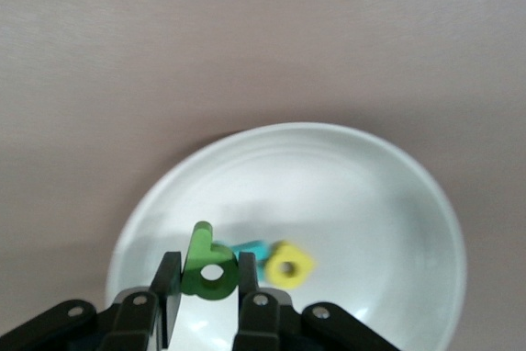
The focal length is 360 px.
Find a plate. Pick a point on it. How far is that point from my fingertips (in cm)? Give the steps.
Where the fingertips would meet: at (211, 276), depth ≈ 16.4 cm
Plate: at (327, 188), depth ≈ 20.8 cm
Ahead = object depth - fingertip depth = 20.8 - 16.4 = 4.4 cm
Right of the fingertips ≈ 6.5 cm
Down from the fingertips ≈ -3.5 cm
Straight-line distance = √(ahead² + right² + down²) = √(4.4² + 6.5² + (-3.5)²) = 8.6 cm
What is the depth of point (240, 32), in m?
0.195
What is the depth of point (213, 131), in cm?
20.3
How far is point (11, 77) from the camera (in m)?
0.190
